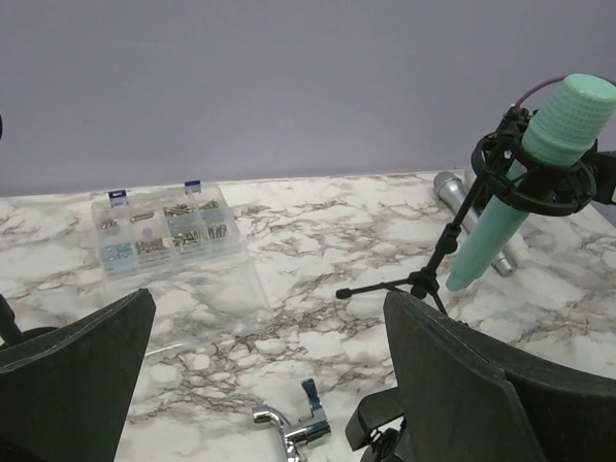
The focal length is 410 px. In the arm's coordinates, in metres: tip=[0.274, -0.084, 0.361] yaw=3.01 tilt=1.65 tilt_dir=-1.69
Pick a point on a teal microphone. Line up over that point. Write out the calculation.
Teal microphone: pixel (564, 129)
Going straight down, the gripper lands: below the picture
Gap right in the picture ≈ 0.201 m
Gap up in the picture ≈ 0.166 m
Picture right, in the arm's axes = (cos(yaw), sin(yaw)) = (cos(3.01), sin(3.01)) = (-0.991, 0.131)
Picture up, in the arm's axes = (-sin(yaw), cos(yaw)) = (-0.131, -0.991)
Move = gap right * picture right + gap up * picture up = 0.201 * (-0.991, 0.131) + 0.166 * (-0.131, -0.991) = (-0.221, -0.138) m
New position = tip + move = (0.274, -0.084) + (-0.221, -0.138) = (0.053, -0.222) m
Distance to move = sqrt((-0.221)^2 + (-0.138)^2) = 0.261 m
Already lined up (within 0.02 m)? 0.261 >= 0.02, so no
